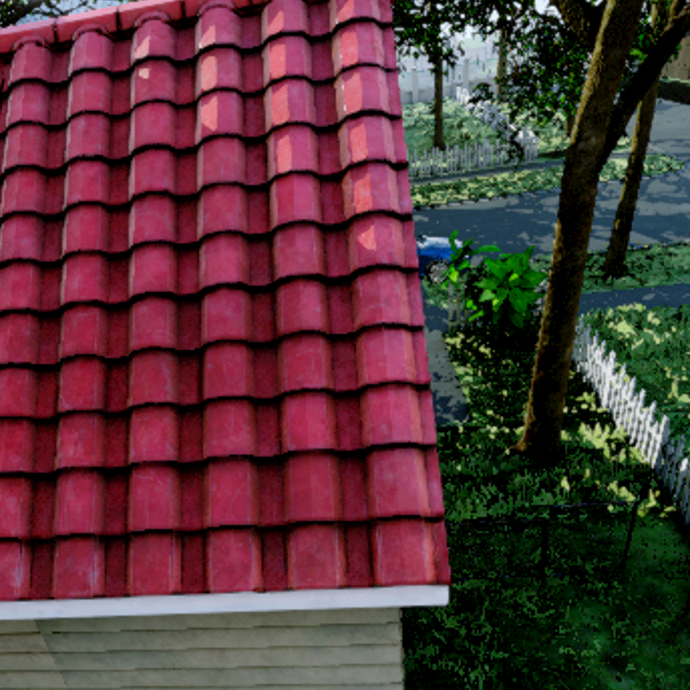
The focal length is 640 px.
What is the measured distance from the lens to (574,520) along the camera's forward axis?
913 cm

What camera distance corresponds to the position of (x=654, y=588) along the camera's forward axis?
795 cm

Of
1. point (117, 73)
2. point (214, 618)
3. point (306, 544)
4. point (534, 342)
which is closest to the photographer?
point (306, 544)

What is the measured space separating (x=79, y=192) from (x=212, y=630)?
12.0 feet

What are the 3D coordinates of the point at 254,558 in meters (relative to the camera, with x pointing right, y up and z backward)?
(-0.60, -1.40, -4.02)

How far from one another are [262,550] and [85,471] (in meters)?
1.38

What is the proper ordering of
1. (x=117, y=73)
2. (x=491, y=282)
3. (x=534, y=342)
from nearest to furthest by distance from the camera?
(x=117, y=73)
(x=491, y=282)
(x=534, y=342)

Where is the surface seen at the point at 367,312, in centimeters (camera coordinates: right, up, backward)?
(12, 19, -458)

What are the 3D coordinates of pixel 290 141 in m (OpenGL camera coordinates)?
(-0.45, 1.48, -5.10)

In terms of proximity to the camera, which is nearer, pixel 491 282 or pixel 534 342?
pixel 491 282

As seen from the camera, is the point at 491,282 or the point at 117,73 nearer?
the point at 117,73

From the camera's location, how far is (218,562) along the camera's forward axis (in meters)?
3.99

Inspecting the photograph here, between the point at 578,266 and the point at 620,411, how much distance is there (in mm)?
3226

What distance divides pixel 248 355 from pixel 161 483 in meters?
1.09

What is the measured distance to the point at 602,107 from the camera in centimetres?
808

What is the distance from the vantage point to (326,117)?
5260mm

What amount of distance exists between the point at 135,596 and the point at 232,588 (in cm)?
67

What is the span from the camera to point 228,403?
4382mm

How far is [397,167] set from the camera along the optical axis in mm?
5085

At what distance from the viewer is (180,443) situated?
14.3 ft

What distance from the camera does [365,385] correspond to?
4.41 m

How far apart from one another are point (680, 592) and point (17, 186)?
8320mm

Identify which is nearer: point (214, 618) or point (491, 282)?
point (214, 618)
